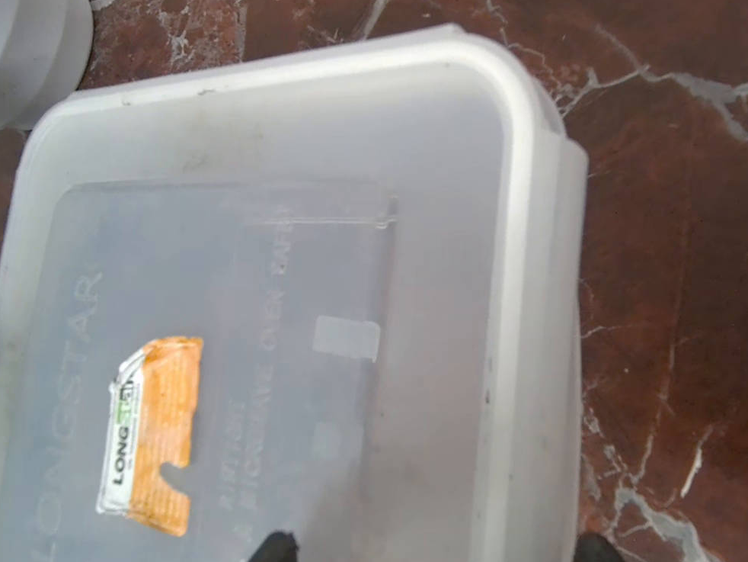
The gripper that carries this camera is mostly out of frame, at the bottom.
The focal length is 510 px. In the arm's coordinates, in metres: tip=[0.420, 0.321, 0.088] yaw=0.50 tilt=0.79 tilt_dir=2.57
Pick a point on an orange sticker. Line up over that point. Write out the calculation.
Orange sticker: pixel (155, 384)
Spot straight below the gripper: (537, 483)
Error right in the image ~ -0.080 m
Error up in the image ~ 0.028 m
Image right, in the arm's axes = (cos(yaw), sin(yaw)) = (cos(0.50), sin(0.50)) = (0.878, 0.479)
Image up, in the arm's axes = (-sin(yaw), cos(yaw)) = (-0.479, 0.878)
Move = error right * image right + error up * image up = -0.080 * (0.878, 0.479) + 0.028 * (-0.479, 0.878) = (-0.084, -0.014) m
Goal = tip + move = (0.420, 0.321) + (-0.084, -0.014) = (0.336, 0.307) m
Distance to move = sqrt((-0.084)**2 + (-0.014)**2) = 0.085 m
Lined up already (within 0.02 m)? 0.085 >= 0.02, so no
